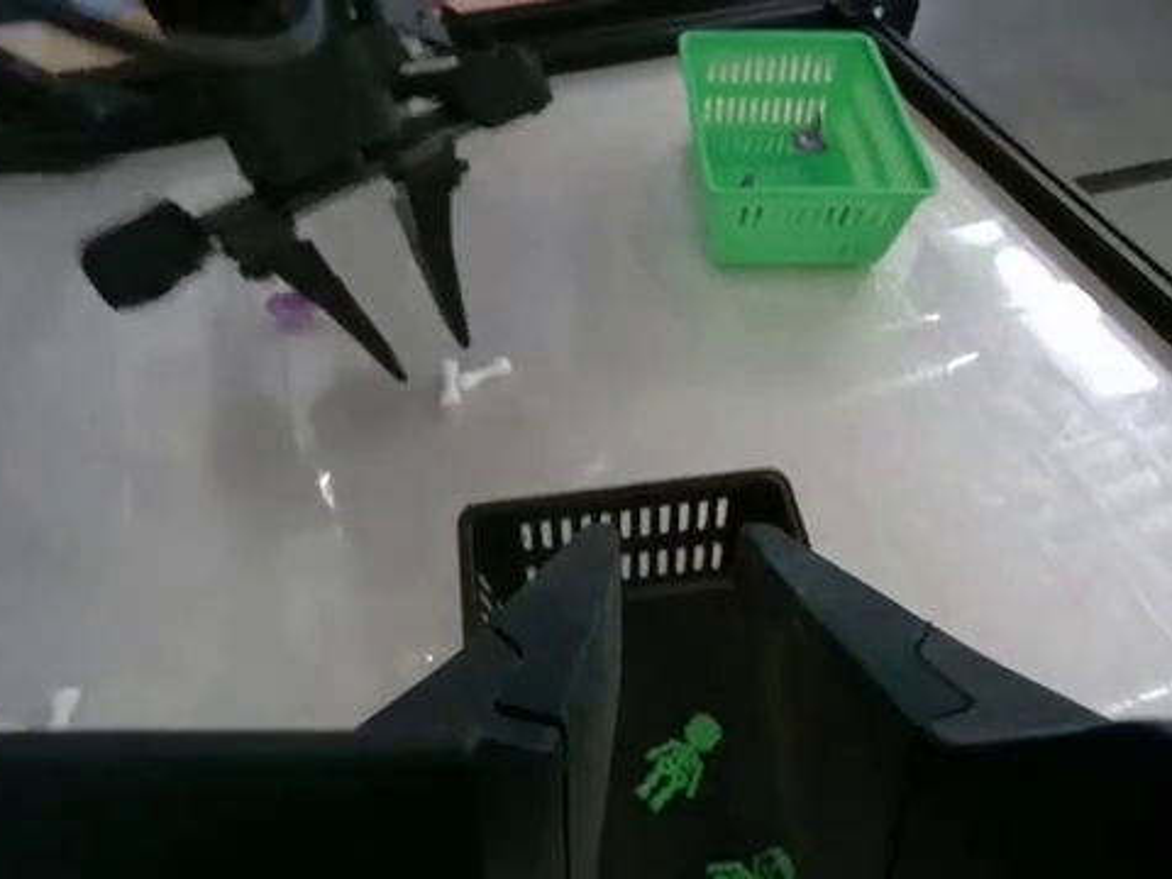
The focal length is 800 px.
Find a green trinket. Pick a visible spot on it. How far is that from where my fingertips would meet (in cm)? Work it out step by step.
Where the fingertips would meet: pixel (700, 569), depth ≈ 10.9 cm
Green trinket: pixel (680, 758), depth ≈ 25.5 cm
Forward = object depth - fingertip depth = 25.5 - 10.9 = 14.6 cm
Right of the fingertips ≈ 0.8 cm
Down from the fingertips ≈ 8.6 cm
Distance = sqrt(forward^2 + right^2 + down^2) = sqrt(14.6^2 + 0.8^2 + 8.6^2) = 17.0 cm
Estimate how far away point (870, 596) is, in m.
0.08
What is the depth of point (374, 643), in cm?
28.7
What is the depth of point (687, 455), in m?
0.34
